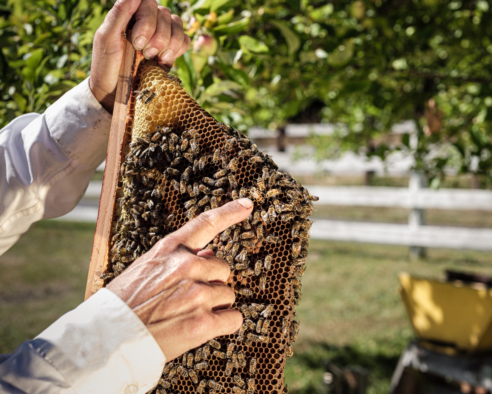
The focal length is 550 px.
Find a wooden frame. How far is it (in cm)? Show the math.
Position in the image: (112, 164)
Endpoints: (92, 294), (130, 30)
Apparent size = sqrt((130 - 92)^2 + (294 - 30)^2) = 267 px
True size ≈ 34.0 cm
Depth = focal length * true size / apparent size = 550 * 34.0 / 267 = 70.0 cm
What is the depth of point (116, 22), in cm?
68.6
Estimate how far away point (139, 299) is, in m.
0.589
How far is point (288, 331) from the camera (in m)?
0.643
